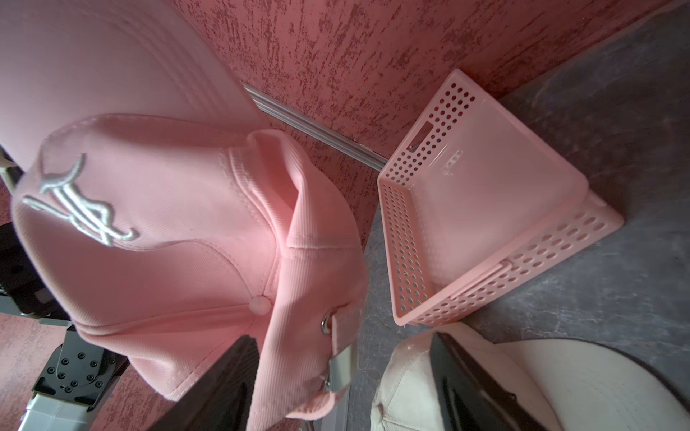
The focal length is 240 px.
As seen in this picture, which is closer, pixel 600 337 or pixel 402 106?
pixel 600 337

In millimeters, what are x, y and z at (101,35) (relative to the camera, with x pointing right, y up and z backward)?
(-103, 70, -103)

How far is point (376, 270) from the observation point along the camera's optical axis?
594 mm

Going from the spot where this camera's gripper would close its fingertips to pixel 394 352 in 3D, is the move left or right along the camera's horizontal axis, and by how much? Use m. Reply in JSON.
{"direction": "right", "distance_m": 0.064}

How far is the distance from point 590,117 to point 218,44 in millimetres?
697

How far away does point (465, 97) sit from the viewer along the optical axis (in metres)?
0.448

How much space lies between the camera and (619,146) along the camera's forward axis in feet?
0.801

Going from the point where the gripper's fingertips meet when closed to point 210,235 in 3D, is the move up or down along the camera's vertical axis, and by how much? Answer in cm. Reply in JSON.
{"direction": "up", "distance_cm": 3.9}

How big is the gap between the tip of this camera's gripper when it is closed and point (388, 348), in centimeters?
42.0

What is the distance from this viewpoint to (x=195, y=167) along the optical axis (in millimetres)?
109

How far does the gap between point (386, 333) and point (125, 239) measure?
0.460m

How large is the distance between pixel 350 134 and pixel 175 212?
2.236ft

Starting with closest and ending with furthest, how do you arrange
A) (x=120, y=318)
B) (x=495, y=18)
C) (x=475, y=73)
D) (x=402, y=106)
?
(x=120, y=318), (x=495, y=18), (x=475, y=73), (x=402, y=106)

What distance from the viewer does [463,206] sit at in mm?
405

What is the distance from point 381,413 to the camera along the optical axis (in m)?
0.241

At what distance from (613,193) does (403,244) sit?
0.879ft

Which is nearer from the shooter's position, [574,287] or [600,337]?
[600,337]

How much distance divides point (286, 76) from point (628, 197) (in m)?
0.620

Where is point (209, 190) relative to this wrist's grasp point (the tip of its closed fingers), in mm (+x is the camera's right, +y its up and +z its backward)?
(-61, 59, -16)

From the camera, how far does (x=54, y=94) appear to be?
105 mm

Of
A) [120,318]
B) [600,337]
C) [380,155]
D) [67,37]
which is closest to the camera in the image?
[67,37]

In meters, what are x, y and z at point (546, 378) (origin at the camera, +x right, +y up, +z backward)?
(0.198, -0.150, -0.232)

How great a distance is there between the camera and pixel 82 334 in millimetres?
143

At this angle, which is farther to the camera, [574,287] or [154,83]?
[574,287]

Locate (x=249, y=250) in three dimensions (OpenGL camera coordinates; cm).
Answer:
(-5.7, -2.3, -15.0)

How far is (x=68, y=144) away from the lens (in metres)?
0.109

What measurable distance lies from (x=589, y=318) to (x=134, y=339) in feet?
1.183
